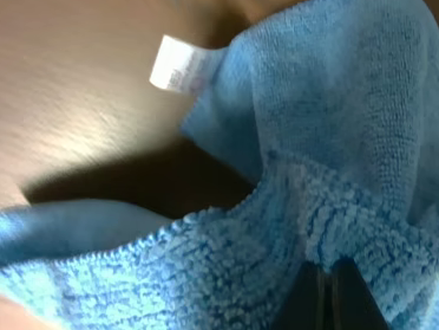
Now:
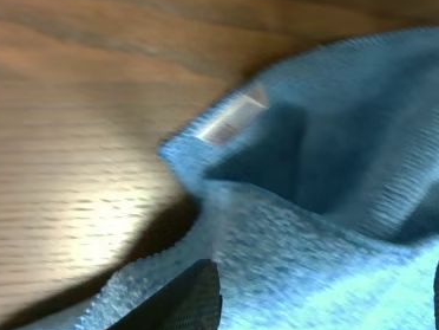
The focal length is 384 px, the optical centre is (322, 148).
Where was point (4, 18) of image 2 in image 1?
out of view
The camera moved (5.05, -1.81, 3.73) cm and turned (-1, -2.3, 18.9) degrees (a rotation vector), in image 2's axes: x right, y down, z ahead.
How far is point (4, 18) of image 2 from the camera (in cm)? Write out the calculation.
Match in image 1: out of view, so can't triangulate
Estimated depth ≈ 13.3 cm
